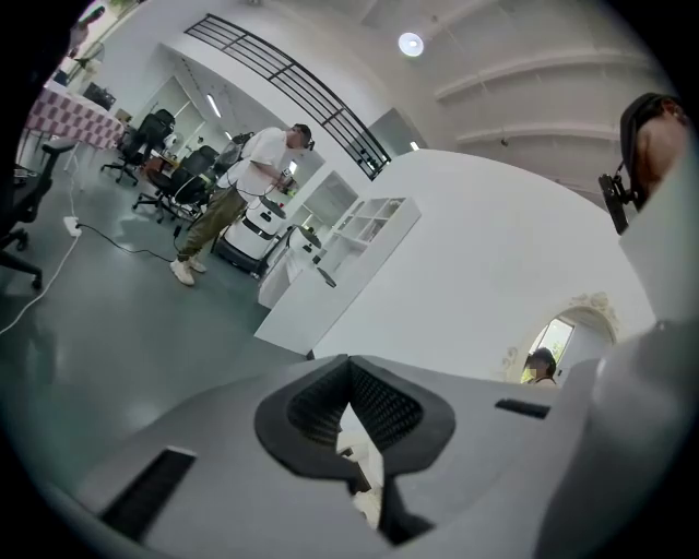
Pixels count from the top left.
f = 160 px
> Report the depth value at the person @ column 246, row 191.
It's about 1.08 meters away.
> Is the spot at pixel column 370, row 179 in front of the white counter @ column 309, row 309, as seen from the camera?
No.
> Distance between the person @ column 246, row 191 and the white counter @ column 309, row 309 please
I get 1.11 meters.
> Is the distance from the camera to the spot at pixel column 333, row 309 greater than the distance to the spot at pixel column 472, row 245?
Yes.
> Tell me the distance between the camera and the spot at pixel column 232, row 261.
2.03 meters, roughly.
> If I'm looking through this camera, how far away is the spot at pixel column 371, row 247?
The depth is 1.46 meters.
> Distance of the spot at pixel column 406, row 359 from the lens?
Its depth is about 0.92 meters.
